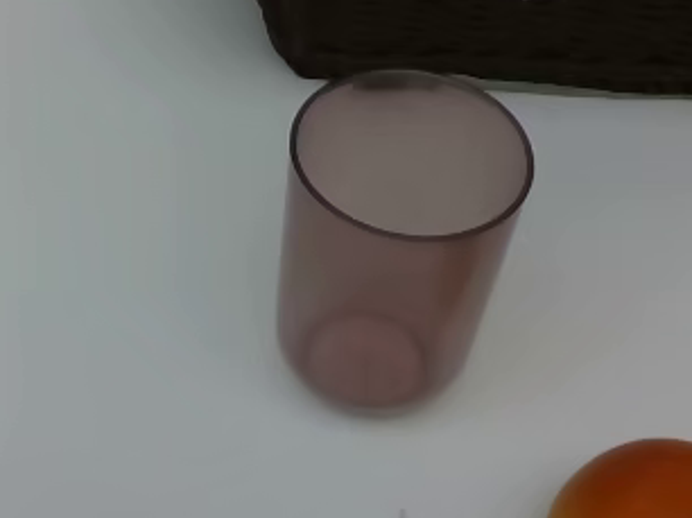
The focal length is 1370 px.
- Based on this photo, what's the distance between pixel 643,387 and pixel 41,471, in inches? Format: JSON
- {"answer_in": 8.1}
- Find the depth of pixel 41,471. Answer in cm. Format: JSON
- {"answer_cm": 43.2}
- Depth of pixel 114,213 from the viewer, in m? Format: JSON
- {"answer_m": 0.506}
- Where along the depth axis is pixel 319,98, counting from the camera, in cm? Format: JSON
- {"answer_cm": 41.0}
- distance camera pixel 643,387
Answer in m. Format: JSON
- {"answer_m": 0.485}
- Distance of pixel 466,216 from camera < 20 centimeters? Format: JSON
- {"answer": false}
